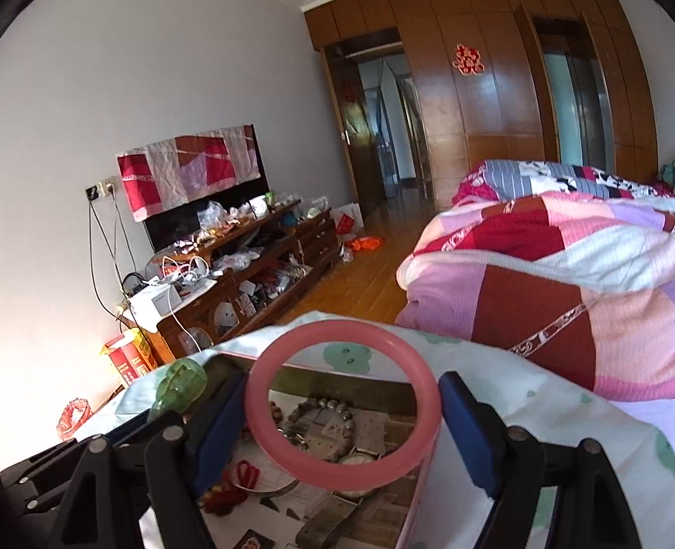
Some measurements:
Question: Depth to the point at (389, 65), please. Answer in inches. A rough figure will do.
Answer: 120 inches from the camera.

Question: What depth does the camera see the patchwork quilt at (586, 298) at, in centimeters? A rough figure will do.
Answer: Roughly 29 centimeters.

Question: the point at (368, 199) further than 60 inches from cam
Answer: yes

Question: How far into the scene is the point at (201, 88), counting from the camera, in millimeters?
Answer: Approximately 1447 millimeters.

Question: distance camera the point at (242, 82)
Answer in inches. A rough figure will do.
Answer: That's 68 inches.

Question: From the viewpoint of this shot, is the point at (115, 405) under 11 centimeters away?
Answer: no

